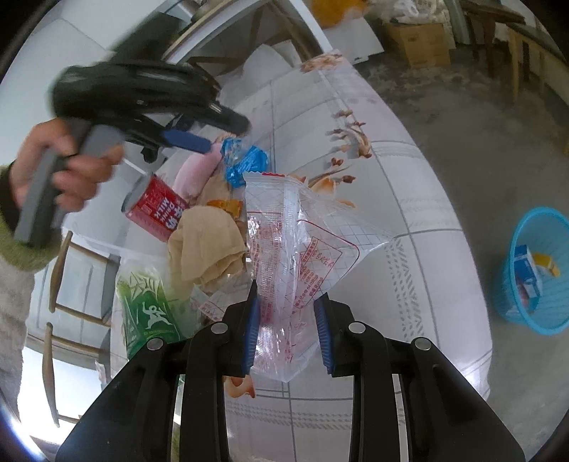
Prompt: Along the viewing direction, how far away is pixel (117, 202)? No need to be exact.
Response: 1.32 m.

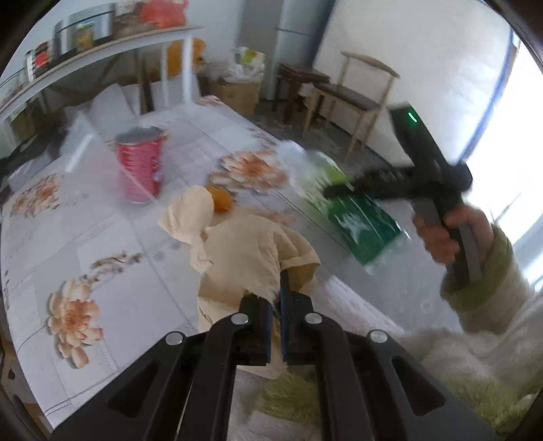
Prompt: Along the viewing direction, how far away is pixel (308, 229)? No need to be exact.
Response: 0.28 m.

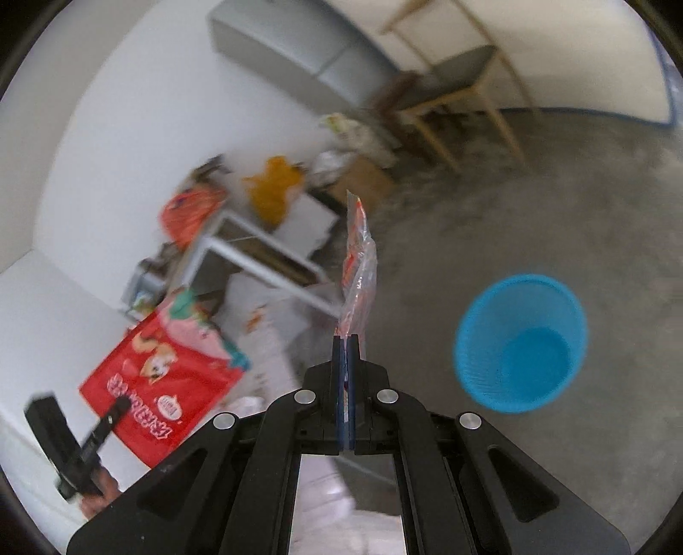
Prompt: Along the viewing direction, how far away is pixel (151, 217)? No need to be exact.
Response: 1.69 m.

